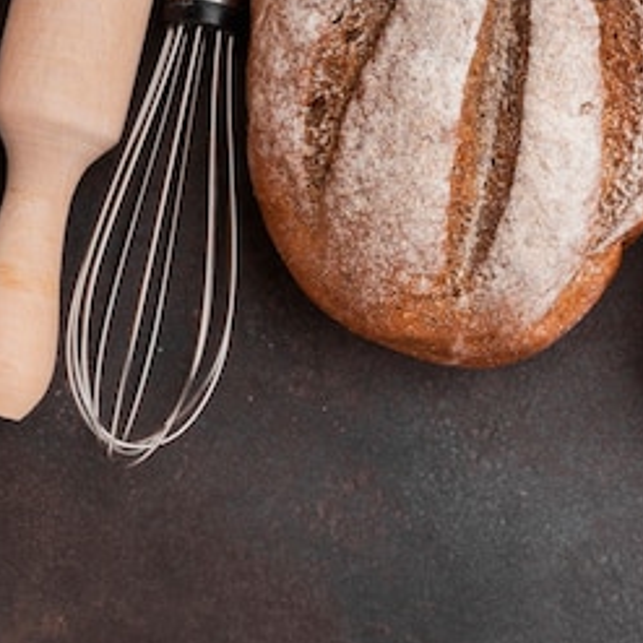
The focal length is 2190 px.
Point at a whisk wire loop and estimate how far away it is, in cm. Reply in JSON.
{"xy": [152, 253], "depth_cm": 50.7}
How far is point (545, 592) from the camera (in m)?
0.510
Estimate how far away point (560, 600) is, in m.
0.511
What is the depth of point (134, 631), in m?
0.509
